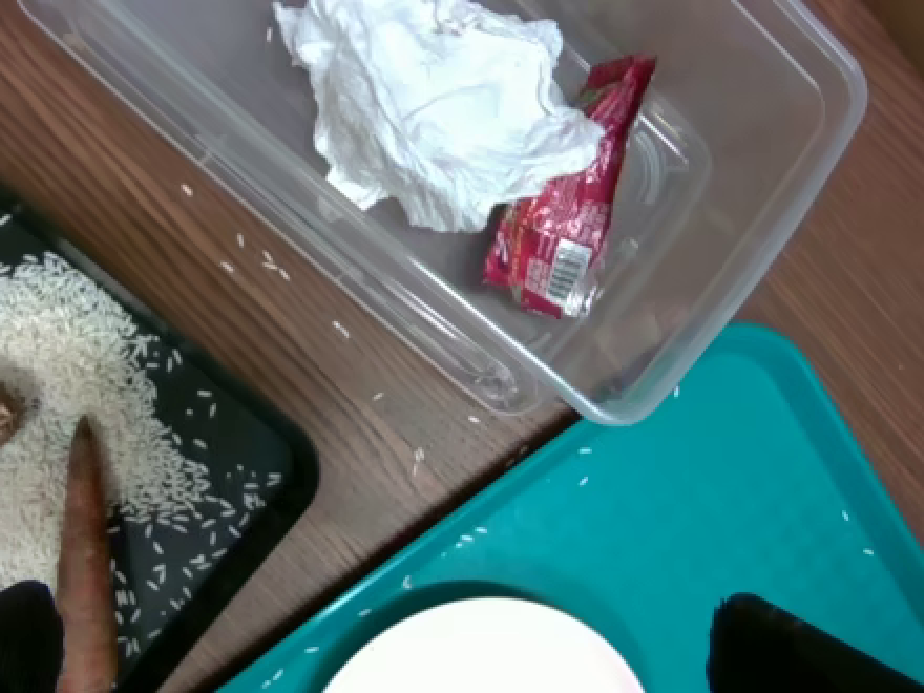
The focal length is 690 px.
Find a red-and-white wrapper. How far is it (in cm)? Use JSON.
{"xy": [547, 244], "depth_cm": 33.4}
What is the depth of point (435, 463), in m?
0.345
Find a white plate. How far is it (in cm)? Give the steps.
Pixel: (492, 679)
Edge pixels: (334, 677), (635, 677)
Span in pixels = 635 - 334 = 301 px
Real span ≈ 15.3 cm
Distance from the camera = focal length × real span / span in pixels = 690 × 15.3 / 301 = 35.1 cm
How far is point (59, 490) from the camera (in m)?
0.308
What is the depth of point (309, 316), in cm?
33.5
